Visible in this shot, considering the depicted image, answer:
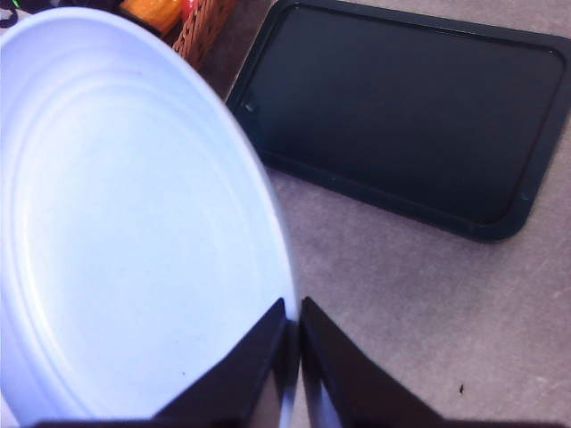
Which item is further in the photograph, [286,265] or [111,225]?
[111,225]

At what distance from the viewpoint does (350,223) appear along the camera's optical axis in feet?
1.048

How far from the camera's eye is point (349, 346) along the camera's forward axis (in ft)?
0.291

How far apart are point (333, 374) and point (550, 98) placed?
11.67 inches

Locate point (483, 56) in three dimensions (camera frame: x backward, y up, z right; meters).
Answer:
(-0.311, 0.120, 0.146)

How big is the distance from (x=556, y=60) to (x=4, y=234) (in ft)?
1.199

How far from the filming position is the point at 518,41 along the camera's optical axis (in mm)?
303

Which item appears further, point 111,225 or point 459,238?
point 459,238

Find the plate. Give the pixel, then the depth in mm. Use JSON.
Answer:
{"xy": [134, 224], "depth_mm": 168}

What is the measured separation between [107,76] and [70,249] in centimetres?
8.4

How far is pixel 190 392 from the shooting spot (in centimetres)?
7.2

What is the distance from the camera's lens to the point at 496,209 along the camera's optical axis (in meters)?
0.284

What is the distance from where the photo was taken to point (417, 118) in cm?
31.7

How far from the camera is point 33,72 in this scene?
15.9 cm

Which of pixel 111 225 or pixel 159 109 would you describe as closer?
pixel 159 109

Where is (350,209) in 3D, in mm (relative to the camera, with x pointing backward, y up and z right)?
(-322, 2, 46)

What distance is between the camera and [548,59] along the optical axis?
11.58 inches

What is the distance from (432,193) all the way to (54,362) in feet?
0.850
